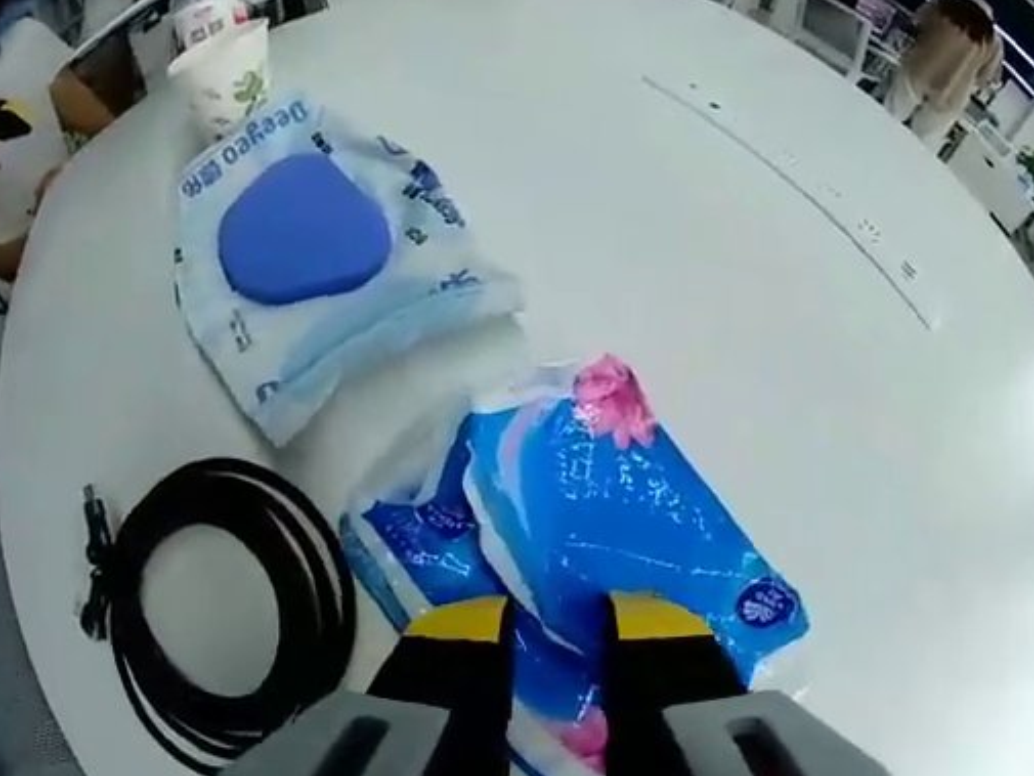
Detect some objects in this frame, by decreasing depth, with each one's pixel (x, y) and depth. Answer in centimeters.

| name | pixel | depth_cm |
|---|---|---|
| blue rounded object | [302, 230] | 15.6 |
| light blue plastic packet | [316, 250] | 15.2 |
| light blue plastic packet | [576, 492] | 11.2 |

